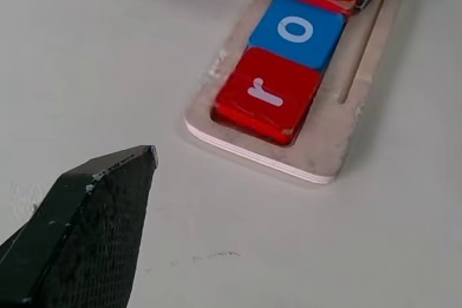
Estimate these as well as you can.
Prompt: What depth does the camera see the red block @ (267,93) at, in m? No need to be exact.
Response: about 0.17m

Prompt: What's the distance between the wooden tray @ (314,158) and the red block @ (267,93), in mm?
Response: about 29mm

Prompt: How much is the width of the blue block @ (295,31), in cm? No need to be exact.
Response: about 3cm

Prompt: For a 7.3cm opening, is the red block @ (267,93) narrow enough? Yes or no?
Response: yes

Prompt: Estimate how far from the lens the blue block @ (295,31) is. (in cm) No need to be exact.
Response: about 19cm

